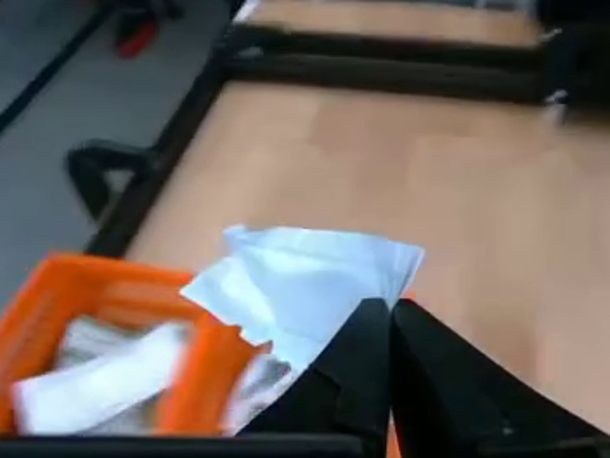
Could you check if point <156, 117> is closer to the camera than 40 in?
no
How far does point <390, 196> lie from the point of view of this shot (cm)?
Estimated at 43.3 cm.
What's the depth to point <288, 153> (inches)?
I'd estimate 18.8 in.
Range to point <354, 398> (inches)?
That's 2.6 in.
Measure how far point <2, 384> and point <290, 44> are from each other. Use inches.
Around 15.8 in.
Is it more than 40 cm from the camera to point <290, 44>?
yes
